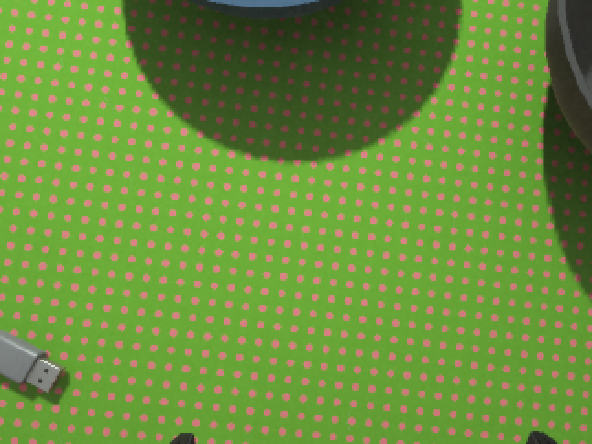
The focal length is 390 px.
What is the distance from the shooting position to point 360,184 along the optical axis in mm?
205

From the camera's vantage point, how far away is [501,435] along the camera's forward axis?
17.9cm

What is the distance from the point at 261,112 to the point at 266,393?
0.143m

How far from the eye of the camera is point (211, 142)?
0.692 ft

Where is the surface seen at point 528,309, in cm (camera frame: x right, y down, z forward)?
(12.1, 4.5, 19.0)

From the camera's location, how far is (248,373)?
0.621 feet

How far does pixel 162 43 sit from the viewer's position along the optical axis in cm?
22.1

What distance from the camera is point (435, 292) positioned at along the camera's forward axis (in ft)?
0.634

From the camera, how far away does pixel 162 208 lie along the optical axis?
20.6 cm

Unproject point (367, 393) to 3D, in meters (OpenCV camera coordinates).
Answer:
(0.036, 0.086, 0.185)

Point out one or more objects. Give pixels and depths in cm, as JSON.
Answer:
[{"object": "USB stick", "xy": [17, 360], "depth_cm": 18.6}]

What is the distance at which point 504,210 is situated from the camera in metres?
0.200
